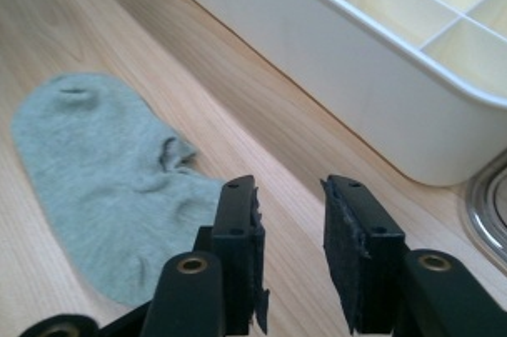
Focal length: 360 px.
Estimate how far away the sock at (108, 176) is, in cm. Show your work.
Actual size ≈ 8.4 cm
Opposite edges: (55, 233), (160, 121)
Size in the image = √((160 − 55)² + (233 − 121)²) = 154 px
Depth = focal length × actual size ÷ size in the image = 360 × 8.4 ÷ 154 = 19.6 cm
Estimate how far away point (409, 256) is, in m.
0.068
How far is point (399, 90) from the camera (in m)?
0.150
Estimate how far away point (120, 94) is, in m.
0.232
